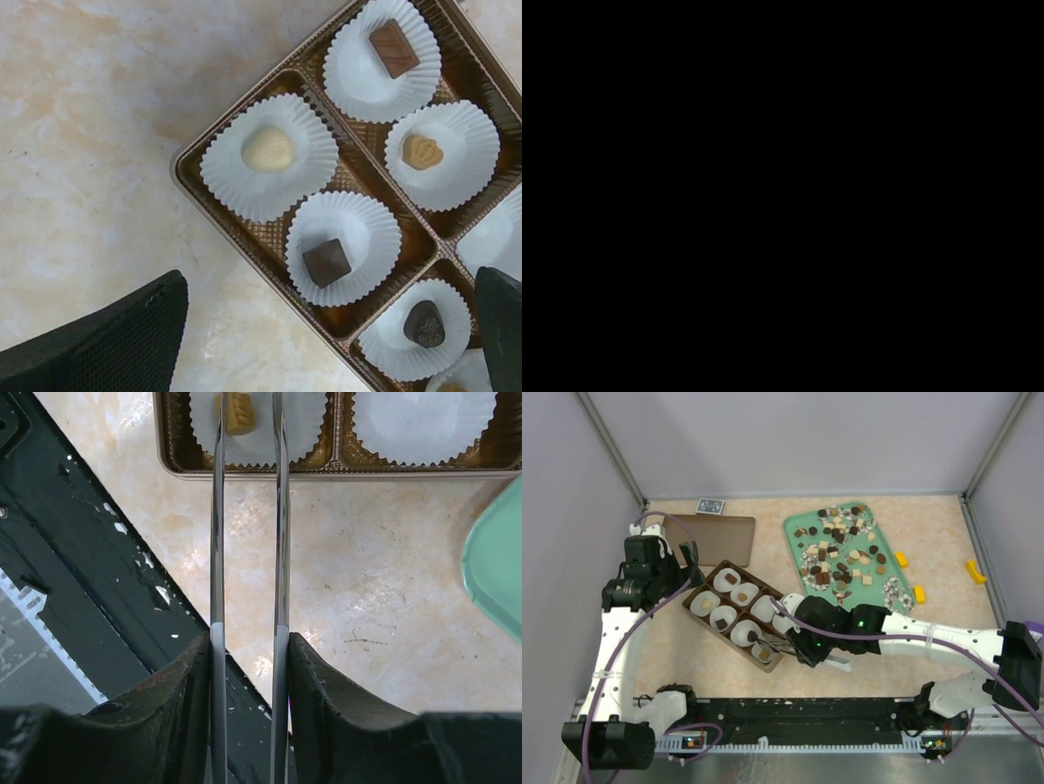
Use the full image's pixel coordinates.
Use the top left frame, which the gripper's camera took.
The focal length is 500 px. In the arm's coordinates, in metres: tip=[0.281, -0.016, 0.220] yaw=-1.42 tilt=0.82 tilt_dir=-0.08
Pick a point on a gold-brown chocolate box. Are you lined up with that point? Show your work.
Gold-brown chocolate box: pixel (356, 172)
Where the gripper would land if lowered straight down: (264, 225)
Offset right in the picture ≈ 0.062 m
Offset up in the picture ≈ 0.036 m
Picture right, in the arm's axes = (cos(yaw), sin(yaw)) = (cos(-1.42), sin(-1.42)) = (0.150, -0.989)
Picture up, in the arm's axes = (-sin(yaw), cos(yaw)) = (0.989, 0.150)
Move = offset right · picture right + offset up · picture up = 0.062 · (0.150, -0.989) + 0.036 · (0.989, 0.150) = (0.045, -0.056) m
Goal = tip + move = (0.281, -0.016) + (0.045, -0.056) = (0.326, -0.072) m
Length of the move = √(0.045² + (-0.056)²) = 0.072 m
Lined up (within 0.02 m)? 0.072 ≥ 0.02, so no
